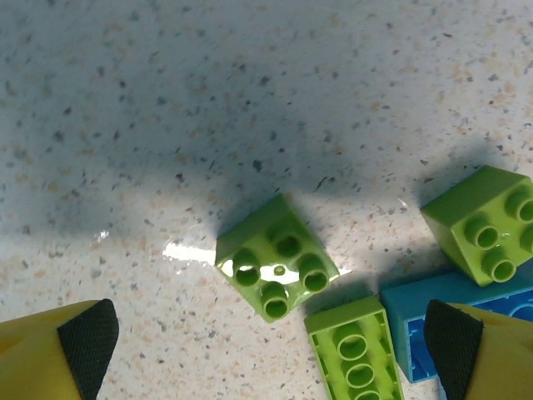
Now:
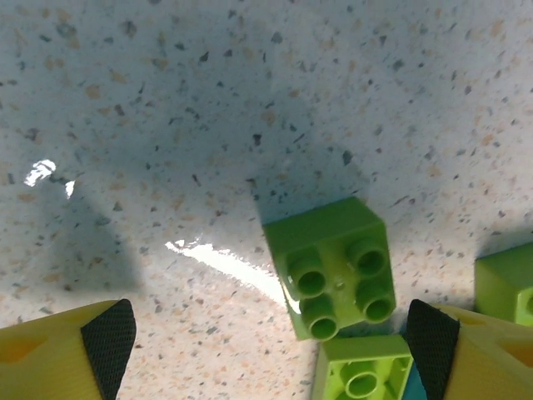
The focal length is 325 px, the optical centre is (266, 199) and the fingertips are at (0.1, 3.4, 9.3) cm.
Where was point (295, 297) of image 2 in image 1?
[242, 290]
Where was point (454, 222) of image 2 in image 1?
[381, 184]
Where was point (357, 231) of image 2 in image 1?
[270, 225]
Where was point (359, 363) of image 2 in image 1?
[338, 329]
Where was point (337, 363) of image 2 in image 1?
[318, 334]
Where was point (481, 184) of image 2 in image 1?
[390, 144]
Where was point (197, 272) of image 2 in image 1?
[180, 291]
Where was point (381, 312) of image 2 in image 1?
[319, 283]
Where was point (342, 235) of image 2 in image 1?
[261, 231]
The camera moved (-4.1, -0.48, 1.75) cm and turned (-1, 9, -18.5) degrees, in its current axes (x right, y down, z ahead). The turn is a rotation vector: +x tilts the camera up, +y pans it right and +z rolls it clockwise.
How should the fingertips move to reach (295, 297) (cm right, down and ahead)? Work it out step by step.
Same point in image 1: (242, 290)
Lens distortion: small
Corrected for the turn = (242, 290) rotated by (1, -9, 18.5) degrees = (163, 266)
Shift in x = 163 - 295 = -132 px
Pixels from centre = 163 - 266 = -103 px
Depth = (focal length * move right - pixels from centre * move ahead) / shift = (325 * (-4.1) - (-103) * 1.75) / (-132) = (-1332.5 - (-180.25)) / (-132) = -1152.25 / (-132) = 8.7 cm
Right of the camera = (x - centre x) * depth / focal length = (295 - 266) * 8.7 / 325 = 0.8 cm
Down from the camera = (y - centre y) * depth / focal length = (297 - 199) * 8.7 / 325 = 2.6 cm
Offset = (right, down, depth) - fingertips = (0.8, 2.6, 8.7) - (0.1, 3.4, 9.3) = (0.7, -0.8, -0.6) cm
Between the fingers? yes
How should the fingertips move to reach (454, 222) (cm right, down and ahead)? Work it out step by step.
Same point in image 1: (381, 184)
Lens distortion: small
Corrected for the turn = (381, 184) rotated by (1, -9, 18.5) degrees = (327, 207)
Shift in x = 327 - 454 = -127 px
Pixels from centre = 327 - 266 = 61 px
Depth = (focal length * move right - pixels from centre * move ahead) / shift = (325 * (-4.1) - 61 * 1.75) / (-127) = (-1332.5 - 106.75) / (-127) = -1439.25 / (-127) = 11.3 cm
Right of the camera = (x - centre x) * depth / focal length = (454 - 266) * 11.3 / 325 = 6.5 cm
Down from the camera = (y - centre y) * depth / focal length = (222 - 199) * 11.3 / 325 = 0.8 cm
Offset = (right, down, depth) - fingertips = (6.5, 0.8, 11.3) - (0.1, 3.4, 9.3) = (6.4, -2.6, 2.0) cm
Between the fingers? no
